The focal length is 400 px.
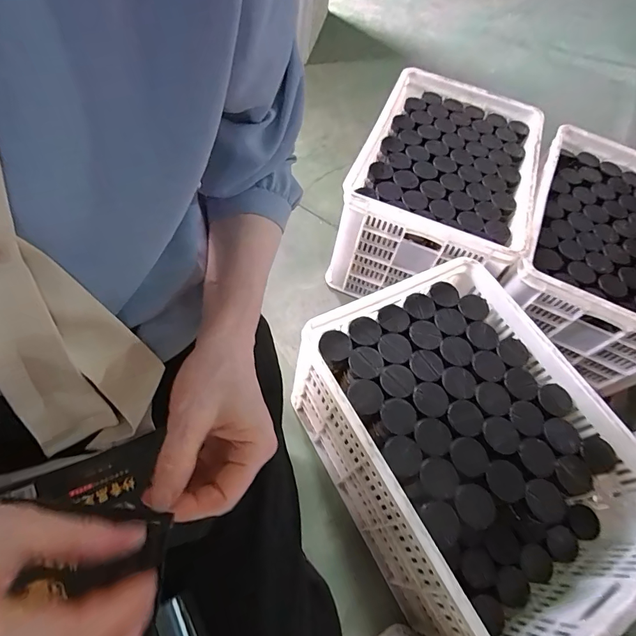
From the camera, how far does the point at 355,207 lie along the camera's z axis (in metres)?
0.899

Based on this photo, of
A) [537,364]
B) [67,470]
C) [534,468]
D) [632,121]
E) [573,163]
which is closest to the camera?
[67,470]

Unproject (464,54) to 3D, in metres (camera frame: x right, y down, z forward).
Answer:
(0.759, -1.364, 2.054)

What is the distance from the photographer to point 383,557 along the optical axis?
779 millimetres

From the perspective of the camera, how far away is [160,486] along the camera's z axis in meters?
0.247

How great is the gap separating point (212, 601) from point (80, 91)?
0.368m

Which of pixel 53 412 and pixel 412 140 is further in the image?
pixel 412 140

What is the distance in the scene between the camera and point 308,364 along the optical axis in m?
0.724

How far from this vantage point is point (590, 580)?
0.637m

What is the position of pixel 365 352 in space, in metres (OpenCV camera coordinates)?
(0.088, 0.063, 0.732)

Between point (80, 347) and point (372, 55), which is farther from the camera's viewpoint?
point (372, 55)

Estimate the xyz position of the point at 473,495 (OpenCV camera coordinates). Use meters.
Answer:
(0.244, 0.279, 0.623)

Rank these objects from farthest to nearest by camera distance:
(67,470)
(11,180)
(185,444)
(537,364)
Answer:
1. (537,364)
2. (67,470)
3. (185,444)
4. (11,180)

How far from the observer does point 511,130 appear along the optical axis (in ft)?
3.769

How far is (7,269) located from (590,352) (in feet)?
3.459

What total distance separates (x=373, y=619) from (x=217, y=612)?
0.602m

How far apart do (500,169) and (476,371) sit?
0.612 metres

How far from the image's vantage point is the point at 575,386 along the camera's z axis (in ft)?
2.359

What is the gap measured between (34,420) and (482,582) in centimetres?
74.1

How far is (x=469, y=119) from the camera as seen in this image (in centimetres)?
113.6

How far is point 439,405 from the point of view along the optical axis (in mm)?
692

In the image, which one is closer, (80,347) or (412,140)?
(80,347)

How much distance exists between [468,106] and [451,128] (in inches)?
4.80
